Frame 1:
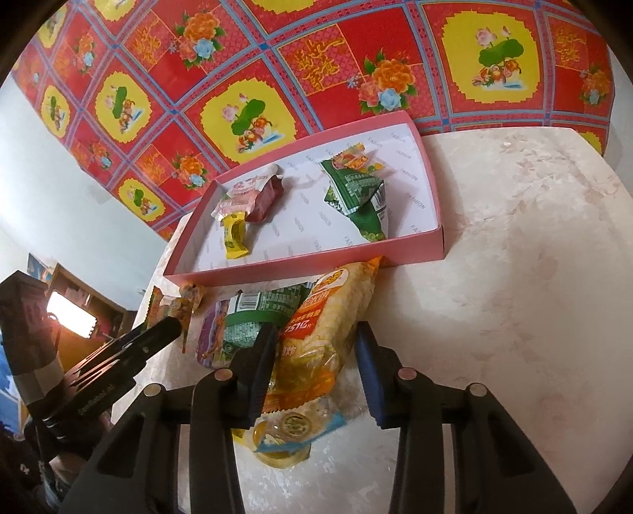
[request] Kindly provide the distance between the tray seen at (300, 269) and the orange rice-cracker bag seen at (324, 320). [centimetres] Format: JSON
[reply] {"value_cm": 7.4}
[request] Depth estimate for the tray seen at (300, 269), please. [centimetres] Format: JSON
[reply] {"value_cm": 17.7}
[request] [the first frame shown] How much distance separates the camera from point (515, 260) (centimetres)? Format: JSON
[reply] {"value_cm": 11.9}
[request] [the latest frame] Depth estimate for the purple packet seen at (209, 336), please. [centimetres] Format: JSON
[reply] {"value_cm": 18.2}
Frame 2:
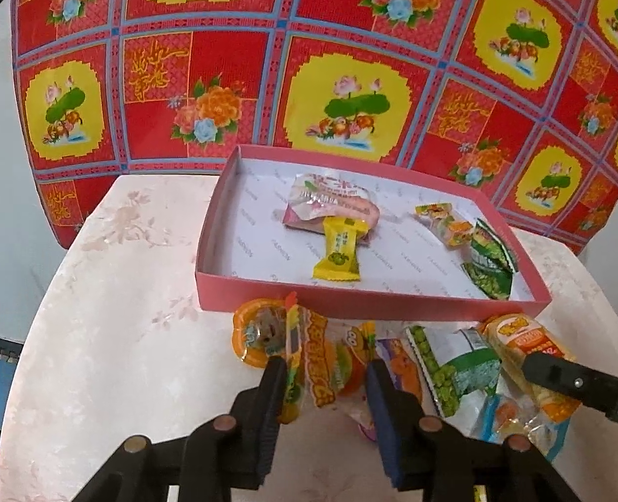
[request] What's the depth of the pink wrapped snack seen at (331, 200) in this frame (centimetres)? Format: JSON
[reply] {"value_cm": 22.3}
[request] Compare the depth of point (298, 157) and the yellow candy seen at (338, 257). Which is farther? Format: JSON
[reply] {"value": "point (298, 157)"}
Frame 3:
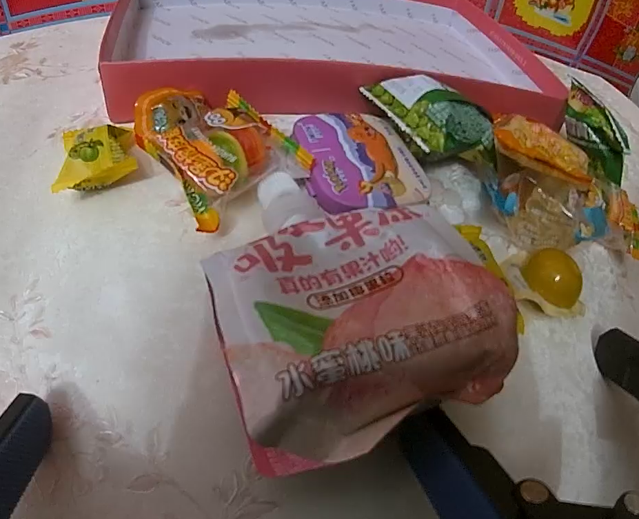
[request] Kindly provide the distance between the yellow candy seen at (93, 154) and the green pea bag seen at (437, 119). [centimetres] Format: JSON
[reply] {"value_cm": 13.5}
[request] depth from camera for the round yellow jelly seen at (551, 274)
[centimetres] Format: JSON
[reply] {"value_cm": 14.7}
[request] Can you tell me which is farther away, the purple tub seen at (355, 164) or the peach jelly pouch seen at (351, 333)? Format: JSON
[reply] {"value": "purple tub"}
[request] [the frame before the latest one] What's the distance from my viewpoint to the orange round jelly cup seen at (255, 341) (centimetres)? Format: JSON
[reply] {"value_cm": 15.1}
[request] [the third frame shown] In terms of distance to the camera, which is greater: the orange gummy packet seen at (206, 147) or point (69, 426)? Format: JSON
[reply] {"value": "orange gummy packet seen at (206, 147)"}
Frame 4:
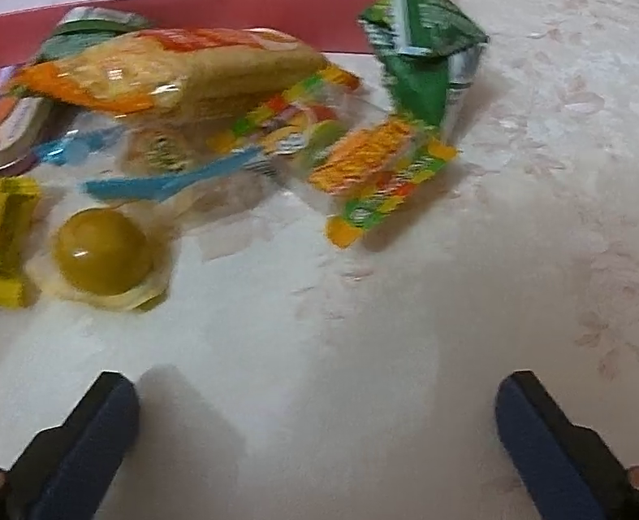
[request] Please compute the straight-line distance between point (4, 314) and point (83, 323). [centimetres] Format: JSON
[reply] {"value_cm": 3.0}
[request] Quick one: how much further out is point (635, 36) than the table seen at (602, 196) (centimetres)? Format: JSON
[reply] {"value_cm": 6.1}
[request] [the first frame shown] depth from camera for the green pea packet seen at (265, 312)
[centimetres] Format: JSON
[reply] {"value_cm": 14.8}
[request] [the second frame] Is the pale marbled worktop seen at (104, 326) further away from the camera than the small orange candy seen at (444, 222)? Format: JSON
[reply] {"value": false}
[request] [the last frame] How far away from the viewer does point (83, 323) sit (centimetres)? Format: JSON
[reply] {"value_cm": 13.3}
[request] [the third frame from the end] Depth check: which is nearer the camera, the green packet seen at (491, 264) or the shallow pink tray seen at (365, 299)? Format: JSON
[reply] {"value": "shallow pink tray"}
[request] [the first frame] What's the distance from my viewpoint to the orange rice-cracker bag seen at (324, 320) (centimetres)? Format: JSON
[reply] {"value_cm": 10.7}
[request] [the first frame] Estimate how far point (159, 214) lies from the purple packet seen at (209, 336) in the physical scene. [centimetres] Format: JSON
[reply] {"value_cm": 36.7}
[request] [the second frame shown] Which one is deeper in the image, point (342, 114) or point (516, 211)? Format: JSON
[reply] {"value": "point (516, 211)"}
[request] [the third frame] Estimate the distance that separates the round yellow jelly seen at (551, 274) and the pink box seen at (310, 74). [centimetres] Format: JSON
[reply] {"value_cm": 13.4}
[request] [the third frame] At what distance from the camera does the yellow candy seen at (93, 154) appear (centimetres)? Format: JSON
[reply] {"value_cm": 13.7}
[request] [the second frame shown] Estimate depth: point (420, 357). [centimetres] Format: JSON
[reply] {"value_cm": 15.3}
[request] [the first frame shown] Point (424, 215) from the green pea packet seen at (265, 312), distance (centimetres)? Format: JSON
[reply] {"value_cm": 13.5}
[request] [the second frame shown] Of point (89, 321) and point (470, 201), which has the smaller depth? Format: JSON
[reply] {"value": "point (89, 321)"}
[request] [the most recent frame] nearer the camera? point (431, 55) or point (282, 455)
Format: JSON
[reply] {"value": "point (282, 455)"}
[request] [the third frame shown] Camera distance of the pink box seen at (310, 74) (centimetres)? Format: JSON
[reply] {"value_cm": 18.3}
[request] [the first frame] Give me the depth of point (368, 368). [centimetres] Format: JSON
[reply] {"value_cm": 8.6}
